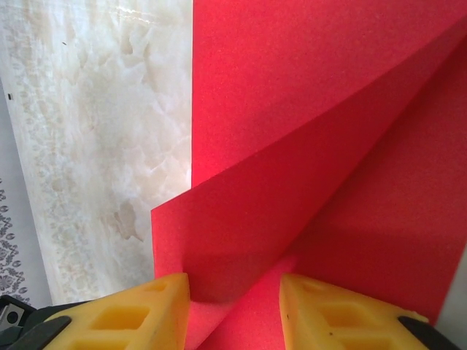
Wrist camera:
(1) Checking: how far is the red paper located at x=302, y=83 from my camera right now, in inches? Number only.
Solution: 3.0
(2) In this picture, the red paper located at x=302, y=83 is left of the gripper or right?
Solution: right
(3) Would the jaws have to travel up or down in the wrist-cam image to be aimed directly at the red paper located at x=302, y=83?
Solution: up
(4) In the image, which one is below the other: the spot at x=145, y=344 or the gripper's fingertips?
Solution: the spot at x=145, y=344
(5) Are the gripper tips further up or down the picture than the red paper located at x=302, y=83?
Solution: down
